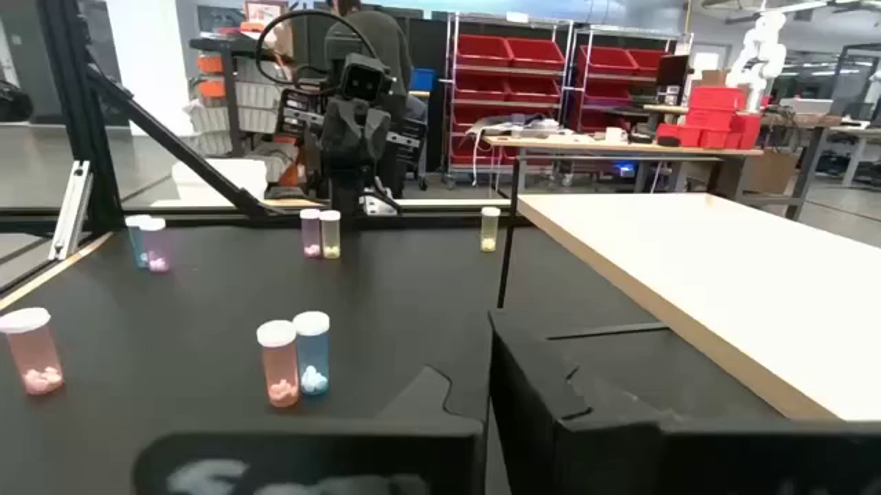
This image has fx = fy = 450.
In the photo, the pink bottle at (25, 322) is found to the left of the gripper.
The lateral offset of the white cap at (310, 322) from the gripper fingertips is 11.0 cm left.
For the fingertips to be even with the white cap at (310, 322), the arm must advance 19.8 cm.
The depth of the pink bottle at (25, 322) is 31.9 cm.
